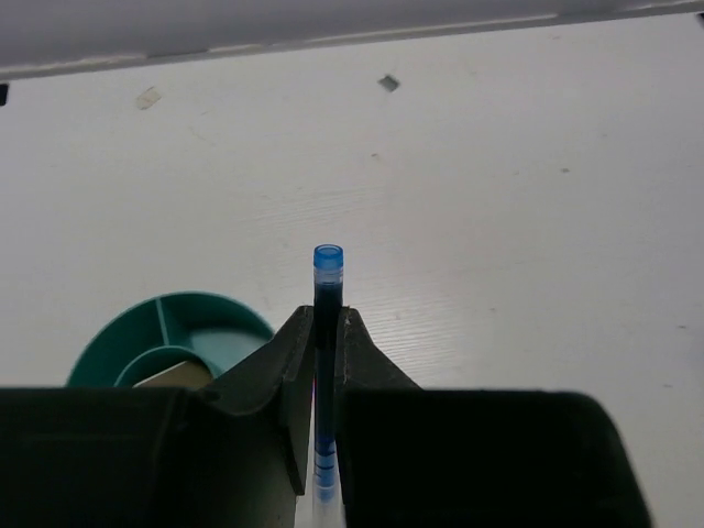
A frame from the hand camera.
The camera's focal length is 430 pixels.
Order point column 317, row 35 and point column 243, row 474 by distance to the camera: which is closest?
Point column 243, row 474.

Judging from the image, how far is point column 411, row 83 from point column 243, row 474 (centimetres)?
Approx. 51.9 centimetres.

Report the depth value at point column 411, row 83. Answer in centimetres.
Approx. 50.4 centimetres.

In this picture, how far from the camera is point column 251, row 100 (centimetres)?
Approx. 48.7 centimetres.

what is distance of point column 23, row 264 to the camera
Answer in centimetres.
Approx. 40.3 centimetres.

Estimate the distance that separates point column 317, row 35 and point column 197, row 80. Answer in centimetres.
Approx. 16.2 centimetres.

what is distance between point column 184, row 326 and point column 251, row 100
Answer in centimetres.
Approx. 27.7 centimetres.

